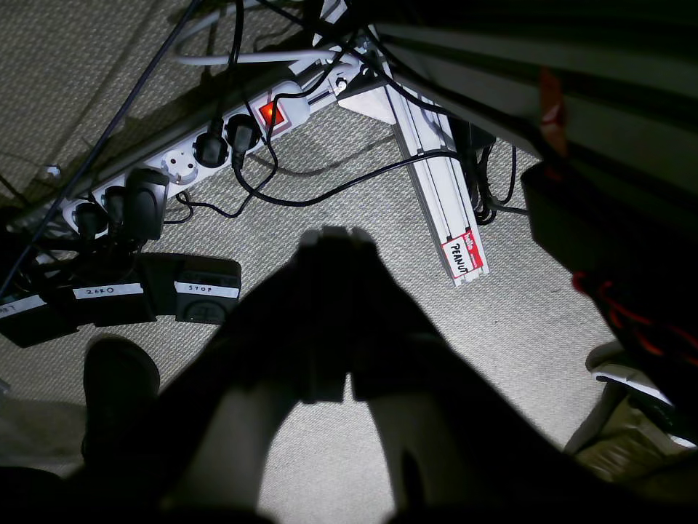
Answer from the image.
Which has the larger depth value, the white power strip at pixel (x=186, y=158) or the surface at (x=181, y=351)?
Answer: the surface at (x=181, y=351)
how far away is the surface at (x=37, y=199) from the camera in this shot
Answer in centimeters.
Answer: Somewhere near 49.6 cm.
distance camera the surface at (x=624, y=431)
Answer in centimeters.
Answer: I'd estimate 82.4 cm.
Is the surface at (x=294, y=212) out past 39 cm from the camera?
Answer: yes
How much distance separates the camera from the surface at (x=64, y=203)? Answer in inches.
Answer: 18.5 in, roughly.
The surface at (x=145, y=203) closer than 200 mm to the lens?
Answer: no
